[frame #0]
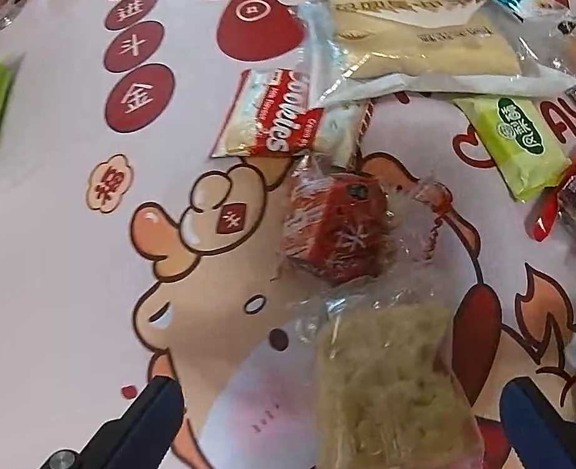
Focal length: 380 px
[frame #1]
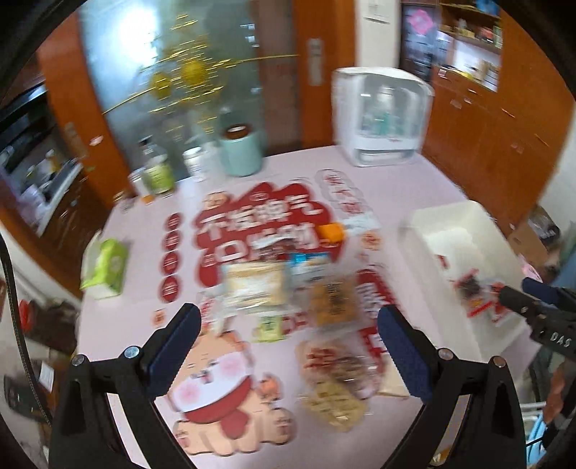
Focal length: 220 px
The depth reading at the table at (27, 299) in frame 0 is 197 mm.
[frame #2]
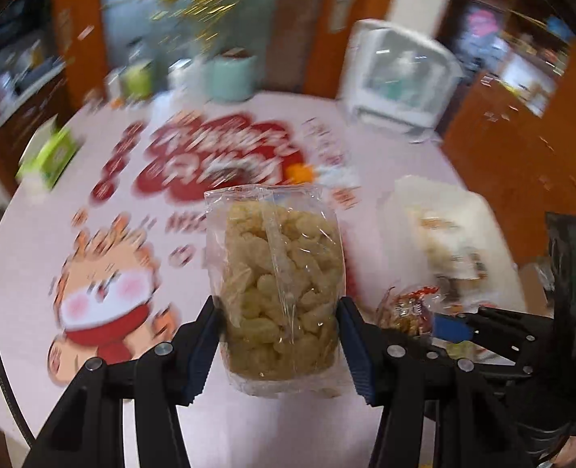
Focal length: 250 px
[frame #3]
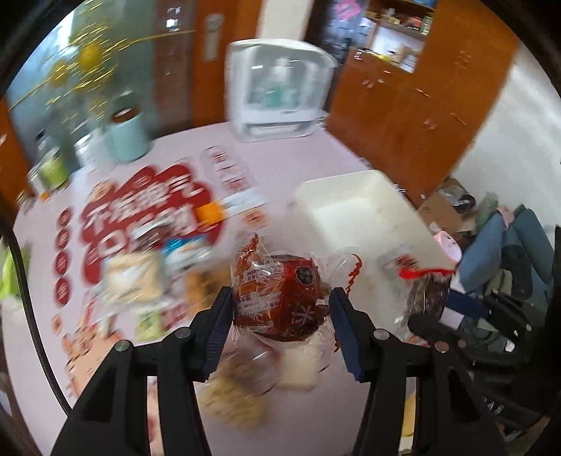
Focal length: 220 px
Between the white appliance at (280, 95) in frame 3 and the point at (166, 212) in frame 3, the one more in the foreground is the point at (166, 212) in frame 3.
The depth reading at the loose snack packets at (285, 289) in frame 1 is 366 mm.
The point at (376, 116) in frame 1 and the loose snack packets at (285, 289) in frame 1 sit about 513 mm from each other.
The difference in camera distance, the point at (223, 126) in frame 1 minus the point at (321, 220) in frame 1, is 109 mm.
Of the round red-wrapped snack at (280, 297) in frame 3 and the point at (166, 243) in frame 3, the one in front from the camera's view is the round red-wrapped snack at (280, 297) in frame 3.
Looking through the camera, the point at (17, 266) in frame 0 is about 208 mm away.
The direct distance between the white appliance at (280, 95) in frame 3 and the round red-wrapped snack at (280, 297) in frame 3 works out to 578 mm.
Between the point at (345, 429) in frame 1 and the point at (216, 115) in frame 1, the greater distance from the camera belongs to the point at (216, 115) in frame 1.
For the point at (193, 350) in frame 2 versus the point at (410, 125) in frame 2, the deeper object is the point at (410, 125) in frame 2.
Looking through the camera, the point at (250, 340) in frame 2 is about 97 mm away.
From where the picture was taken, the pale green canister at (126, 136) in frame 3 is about 394 mm away.
